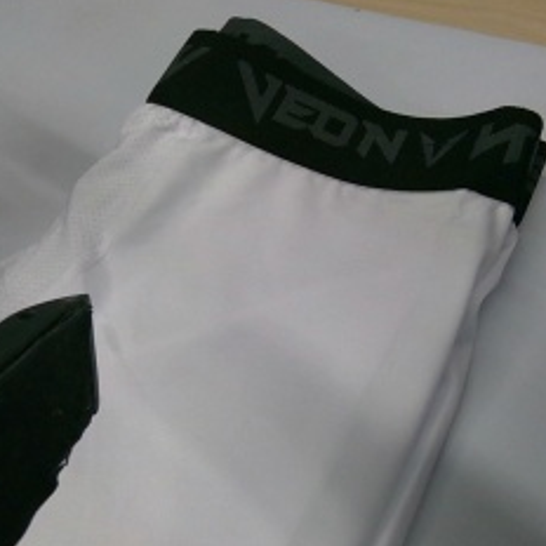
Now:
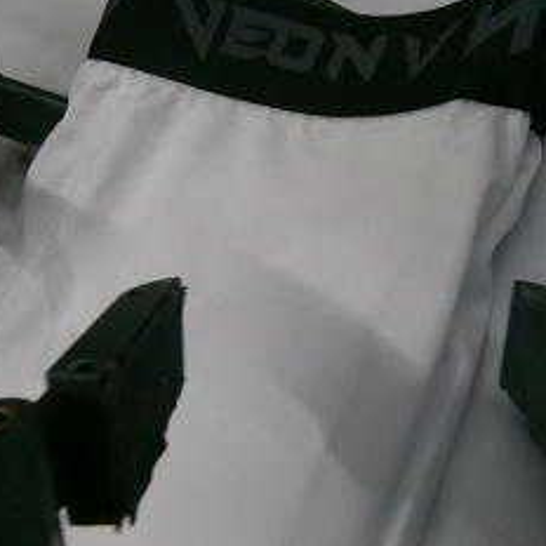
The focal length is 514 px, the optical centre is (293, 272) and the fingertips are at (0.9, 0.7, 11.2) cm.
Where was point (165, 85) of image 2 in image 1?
[221, 137]
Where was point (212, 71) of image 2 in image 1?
[264, 133]
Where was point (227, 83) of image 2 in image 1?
[275, 144]
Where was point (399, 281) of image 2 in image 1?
[407, 321]
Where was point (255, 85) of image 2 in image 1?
[299, 150]
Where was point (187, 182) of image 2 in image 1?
[230, 218]
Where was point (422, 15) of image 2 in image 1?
[435, 121]
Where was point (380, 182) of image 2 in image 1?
[395, 241]
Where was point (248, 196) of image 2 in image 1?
[281, 237]
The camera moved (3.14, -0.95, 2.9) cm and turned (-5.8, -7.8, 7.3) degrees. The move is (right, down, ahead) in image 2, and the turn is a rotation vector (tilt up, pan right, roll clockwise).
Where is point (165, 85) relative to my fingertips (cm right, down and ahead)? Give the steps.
Same point in image 1: (221, 137)
Lens distortion: small
With the camera's turn undone = (221, 137) rotated by (5.8, 7.8, -7.3) degrees = (270, 88)
Parallax in x = 270 - 165 = 105 px
Pixels from centre = 270 - 293 = -23 px
Depth = (focal length × move right - pixels from centre × move ahead) / parallax = (514 × 3.14 - (-23) × 2.9) / 105 = (1613.96 - (-66.7)) / 105 = 1680.66 / 105 = 16.0 cm
Right of the camera = (x - centre x) × depth / focal length = (165 - 293) × 16.0 / 514 = -4.0 cm
Down from the camera = (y - centre y) × depth / focal length = (85 - 272) × 16.0 / 514 = -5.8 cm
Offset = (right, down, depth) - fingertips = (-4.0, -5.8, 16.0) - (0.9, 0.7, 11.2) = (-4.9, -6.5, 4.8) cm
Would the fingertips close on that exact spot? no
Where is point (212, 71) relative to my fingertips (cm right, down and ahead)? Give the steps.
Same point in image 1: (264, 133)
Lens distortion: small
With the camera's turn undone = (264, 133) rotated by (5.8, 7.8, -7.3) degrees = (313, 76)
Parallax in x = 313 - 212 = 101 px
Pixels from centre = 313 - 293 = 20 px
Depth = (focal length × move right - pixels from centre × move ahead) / parallax = (514 × 3.14 - 20 × 2.9) / 101 = (1613.96 - 58) / 101 = 1555.96 / 101 = 15.4 cm
Right of the camera = (x - centre x) × depth / focal length = (212 - 293) × 15.4 / 514 = -2.4 cm
Down from the camera = (y - centre y) × depth / focal length = (71 - 272) × 15.4 / 514 = -6.0 cm
Offset = (right, down, depth) - fingertips = (-2.4, -6.0, 15.4) - (0.9, 0.7, 11.2) = (-3.3, -6.7, 4.2) cm
Would the fingertips close on that exact spot? no
